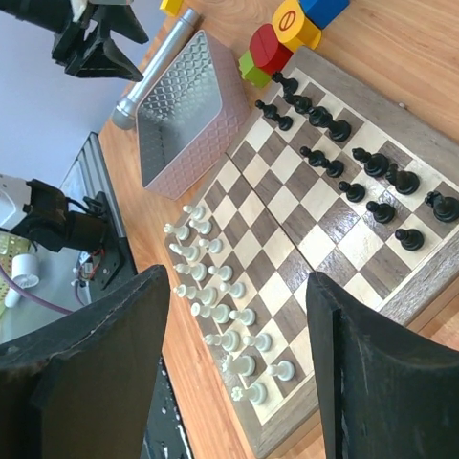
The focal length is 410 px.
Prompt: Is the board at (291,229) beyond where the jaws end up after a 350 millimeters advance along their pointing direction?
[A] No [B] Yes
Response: A

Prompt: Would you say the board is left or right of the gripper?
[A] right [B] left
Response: A

